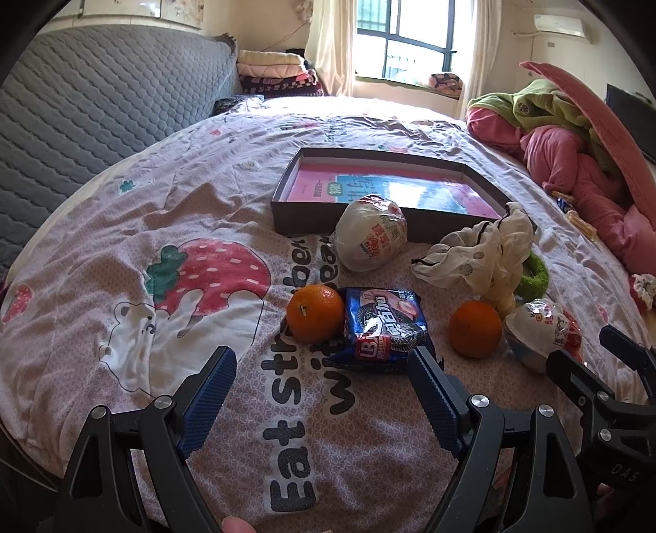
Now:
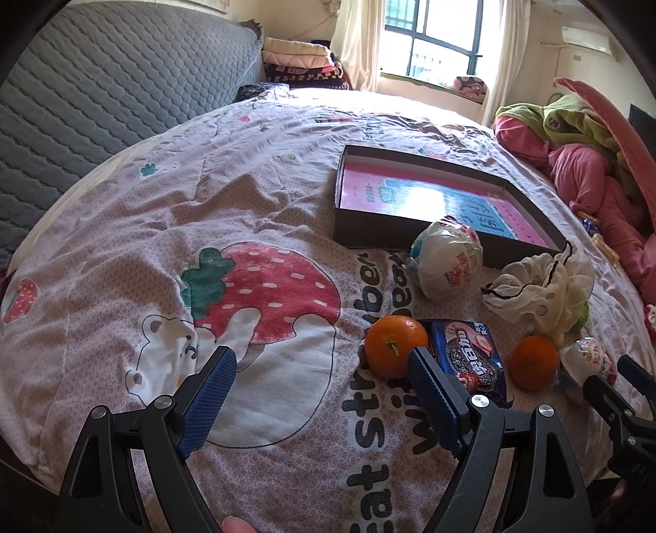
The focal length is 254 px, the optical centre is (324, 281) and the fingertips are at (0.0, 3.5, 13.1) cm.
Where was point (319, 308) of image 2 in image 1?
[250, 285]
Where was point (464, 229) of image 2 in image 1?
[386, 205]
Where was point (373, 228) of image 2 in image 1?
[308, 217]
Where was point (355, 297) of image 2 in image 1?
[285, 275]
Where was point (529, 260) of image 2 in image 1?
[468, 230]
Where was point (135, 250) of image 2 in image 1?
[110, 251]
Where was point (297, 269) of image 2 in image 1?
[236, 255]
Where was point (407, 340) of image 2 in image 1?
[318, 303]
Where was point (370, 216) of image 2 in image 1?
[302, 205]
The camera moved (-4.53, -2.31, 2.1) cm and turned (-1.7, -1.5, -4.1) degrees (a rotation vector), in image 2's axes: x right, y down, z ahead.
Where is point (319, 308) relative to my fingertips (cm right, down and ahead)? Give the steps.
In image 1: (250, 285)
Lens distortion: small
Corrected for the turn = (250, 285) rotated by (1.7, 1.5, 4.1) degrees = (257, 272)
Disparity in x = 257 - 319 = -62 px
Pixels from centre = 257 - 324 = -67 px
Depth = (focal length * move right - pixels from centre * move ahead) / disparity = (254 * (-4.53) - (-67) * 2.1) / (-62) = (-1150.62 - (-140.7)) / (-62) = -1009.92 / (-62) = 16.3 cm
Right of the camera = (x - centre x) * depth / focal length = (319 - 324) * 16.3 / 254 = -0.3 cm
Down from the camera = (y - centre y) * depth / focal length = (308 - 281) * 16.3 / 254 = 1.7 cm
From the fingertips = (right, down, depth) - fingertips = (-0.3, 1.7, 16.3) - (0.0, 3.5, 13.1) = (-0.3, -1.8, 3.2) cm
Between the fingers? no
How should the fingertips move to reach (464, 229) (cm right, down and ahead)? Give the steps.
In image 1: (386, 205)
Lens distortion: too large to triangulate
Depth by eye ~ 15.6 cm
Right of the camera ~ 9.8 cm
Down from the camera ~ -3.6 cm
From the fingertips = (right, down, depth) - fingertips = (9.8, -3.6, 15.6) - (0.0, 3.5, 13.1) = (9.8, -7.1, 2.5) cm
Between the fingers? no
